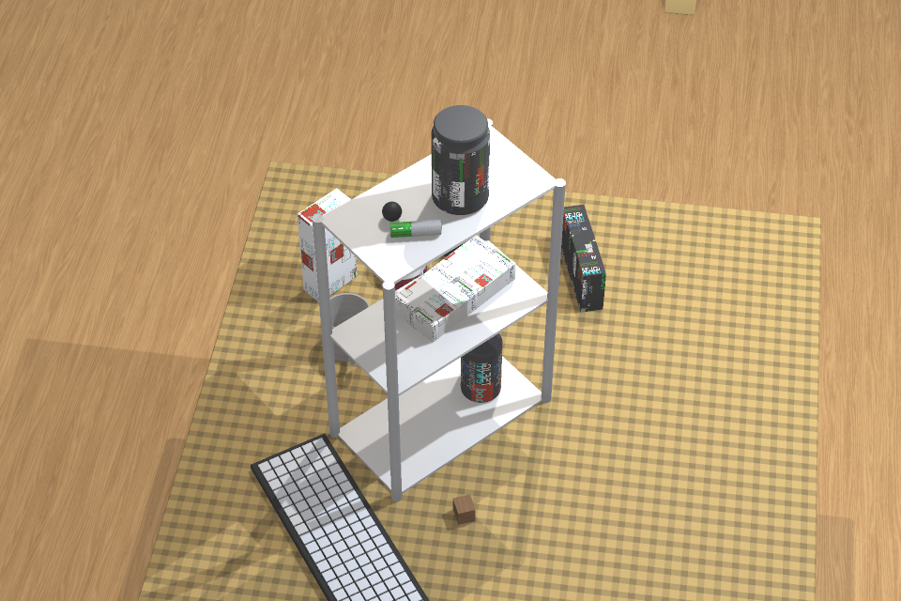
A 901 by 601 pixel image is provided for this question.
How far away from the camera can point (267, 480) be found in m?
2.83

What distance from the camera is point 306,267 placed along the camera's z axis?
3.06 meters

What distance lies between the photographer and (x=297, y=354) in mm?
3025

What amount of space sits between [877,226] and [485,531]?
1.79 m

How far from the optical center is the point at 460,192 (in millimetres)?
2506

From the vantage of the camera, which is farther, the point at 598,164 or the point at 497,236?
the point at 598,164

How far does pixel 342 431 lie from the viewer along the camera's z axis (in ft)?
9.55

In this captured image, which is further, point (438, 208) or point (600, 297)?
point (600, 297)

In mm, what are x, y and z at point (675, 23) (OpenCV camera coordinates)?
(581, -714, 4703)

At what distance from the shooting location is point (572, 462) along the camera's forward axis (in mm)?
2879

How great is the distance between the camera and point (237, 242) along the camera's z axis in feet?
13.76

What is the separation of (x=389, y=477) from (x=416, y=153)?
1.66 metres

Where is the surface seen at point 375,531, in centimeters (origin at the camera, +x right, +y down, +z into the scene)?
(-11.4, 35.2, 277.2)

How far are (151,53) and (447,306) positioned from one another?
7.075 ft

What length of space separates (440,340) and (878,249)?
5.839ft

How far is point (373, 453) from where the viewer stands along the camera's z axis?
288.4 cm

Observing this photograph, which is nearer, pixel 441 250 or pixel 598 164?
pixel 441 250
